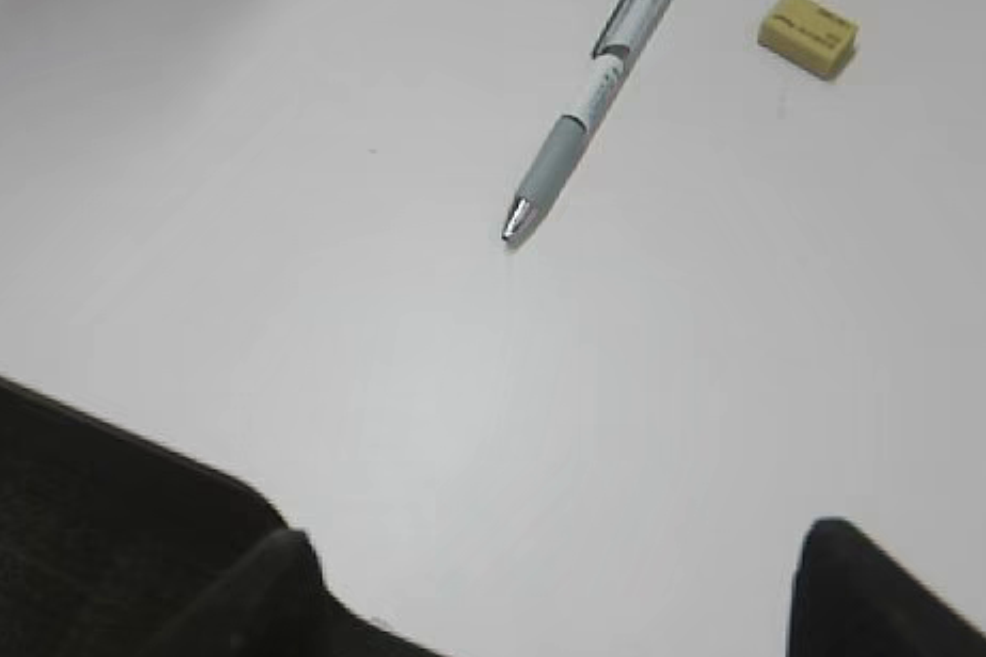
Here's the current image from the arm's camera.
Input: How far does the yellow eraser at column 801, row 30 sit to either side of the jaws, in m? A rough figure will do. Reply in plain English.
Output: 0.09 m right, roughly.
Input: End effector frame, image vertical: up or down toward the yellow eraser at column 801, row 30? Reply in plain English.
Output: In the picture, up.
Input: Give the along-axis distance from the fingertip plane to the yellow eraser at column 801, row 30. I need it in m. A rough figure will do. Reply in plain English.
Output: 0.31 m along the approach axis.
